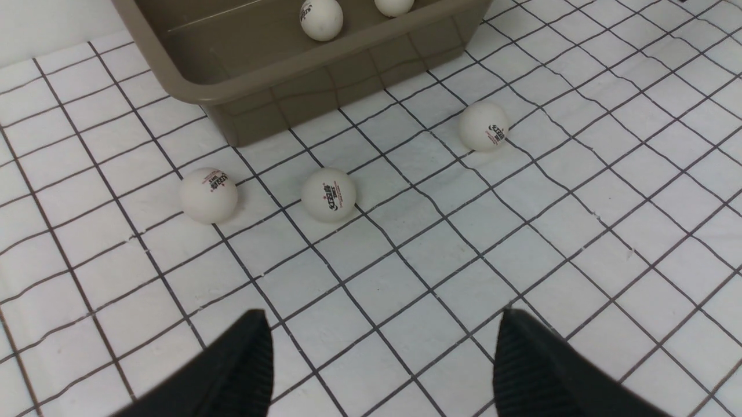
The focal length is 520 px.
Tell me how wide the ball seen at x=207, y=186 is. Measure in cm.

Just about 3.8 cm.

